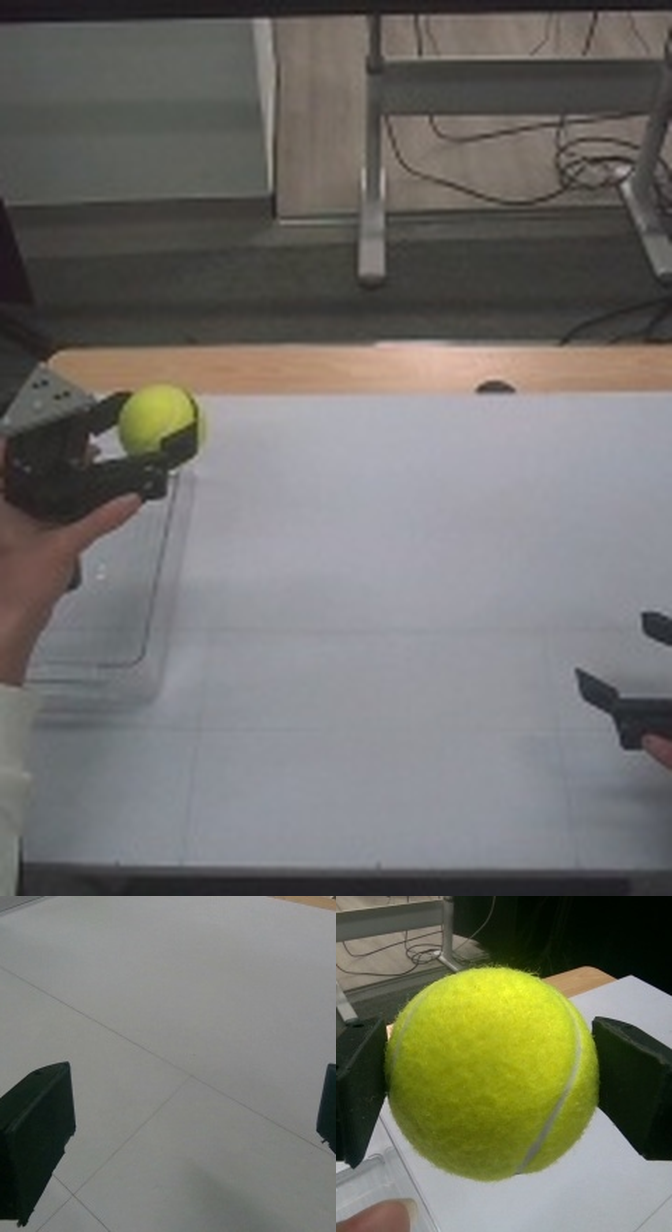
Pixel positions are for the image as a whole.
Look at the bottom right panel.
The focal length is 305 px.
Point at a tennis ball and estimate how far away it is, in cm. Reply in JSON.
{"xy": [492, 1070], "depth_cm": 8.4}
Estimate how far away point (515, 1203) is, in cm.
27.1
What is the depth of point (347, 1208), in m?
0.26
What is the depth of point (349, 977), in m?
1.86
